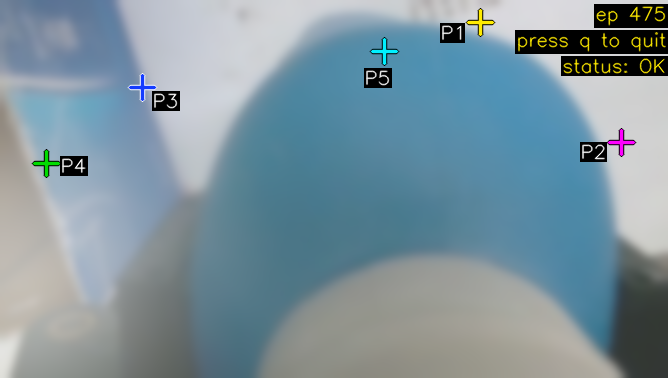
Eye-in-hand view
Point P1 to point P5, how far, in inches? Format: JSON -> {"estimate_in": 12.5}
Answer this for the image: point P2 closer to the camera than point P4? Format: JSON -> {"estimate": false}
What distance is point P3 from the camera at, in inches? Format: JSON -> {"estimate_in": 14.0}
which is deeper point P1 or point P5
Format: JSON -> {"estimate": "point P1"}
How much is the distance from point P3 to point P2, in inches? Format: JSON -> {"estimate_in": 13.9}
